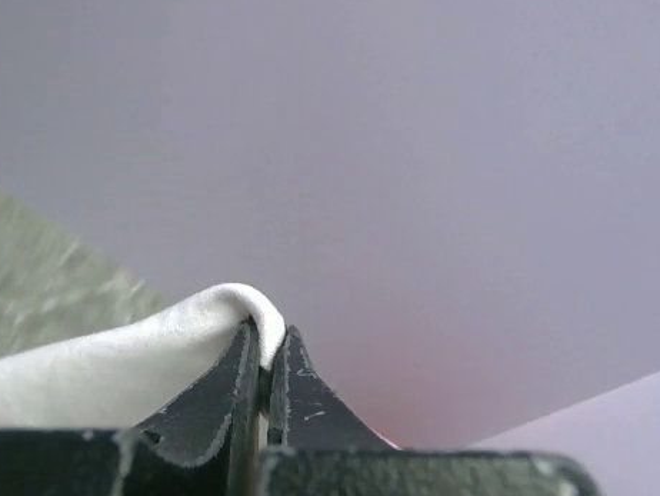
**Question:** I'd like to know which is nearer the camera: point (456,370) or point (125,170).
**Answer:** Point (125,170)

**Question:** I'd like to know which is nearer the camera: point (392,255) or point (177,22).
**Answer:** Point (177,22)

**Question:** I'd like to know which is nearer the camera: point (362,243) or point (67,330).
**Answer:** Point (67,330)

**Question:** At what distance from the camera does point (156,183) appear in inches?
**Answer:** Roughly 26.7 in

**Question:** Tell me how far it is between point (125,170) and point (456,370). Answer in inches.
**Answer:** Roughly 23.5 in

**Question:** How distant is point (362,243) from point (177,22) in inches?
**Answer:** Roughly 13.7 in

